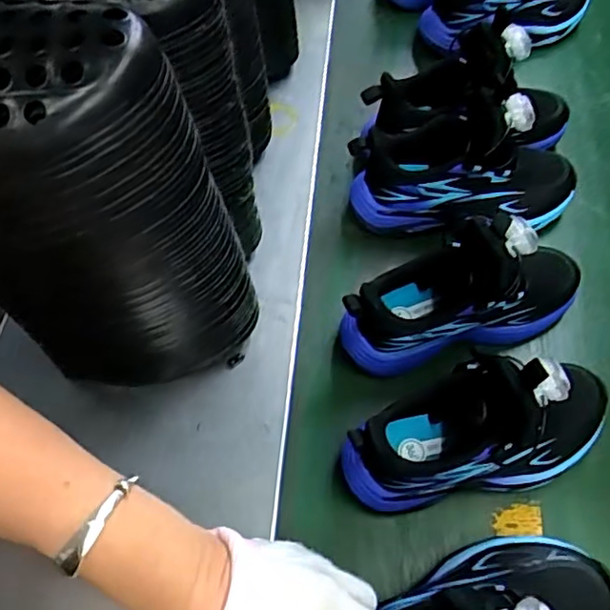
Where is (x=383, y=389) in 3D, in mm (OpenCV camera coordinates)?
(63, 68, 505)

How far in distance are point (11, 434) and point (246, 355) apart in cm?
23.1

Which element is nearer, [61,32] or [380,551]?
[61,32]

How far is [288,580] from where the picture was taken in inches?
12.68

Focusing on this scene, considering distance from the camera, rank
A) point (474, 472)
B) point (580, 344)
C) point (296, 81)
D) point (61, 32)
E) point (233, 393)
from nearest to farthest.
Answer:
1. point (61, 32)
2. point (474, 472)
3. point (233, 393)
4. point (580, 344)
5. point (296, 81)

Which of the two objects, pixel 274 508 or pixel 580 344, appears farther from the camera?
pixel 580 344

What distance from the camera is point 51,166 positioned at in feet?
0.966

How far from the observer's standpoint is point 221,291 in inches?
16.59

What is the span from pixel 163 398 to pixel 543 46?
0.588 metres

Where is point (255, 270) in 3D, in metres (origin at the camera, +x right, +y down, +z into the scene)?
(-0.042, -0.030, 0.539)

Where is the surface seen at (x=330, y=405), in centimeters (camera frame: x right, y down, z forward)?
(2.0, 8.1, 50.7)

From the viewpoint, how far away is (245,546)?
34.1 centimetres

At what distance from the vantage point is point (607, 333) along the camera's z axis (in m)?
0.537

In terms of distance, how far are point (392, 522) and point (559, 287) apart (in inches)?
9.04

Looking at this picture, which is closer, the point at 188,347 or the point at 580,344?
the point at 188,347

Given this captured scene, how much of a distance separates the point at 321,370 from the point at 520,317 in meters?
0.166

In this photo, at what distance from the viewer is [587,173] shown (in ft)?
2.011

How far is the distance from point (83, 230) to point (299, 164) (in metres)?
0.303

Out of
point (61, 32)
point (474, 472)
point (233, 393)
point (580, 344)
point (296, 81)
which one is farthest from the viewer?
point (296, 81)

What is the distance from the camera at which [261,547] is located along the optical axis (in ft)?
1.133

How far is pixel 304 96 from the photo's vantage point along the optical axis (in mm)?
617

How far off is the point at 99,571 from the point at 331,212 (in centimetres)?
39.3

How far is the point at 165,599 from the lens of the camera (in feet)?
0.981
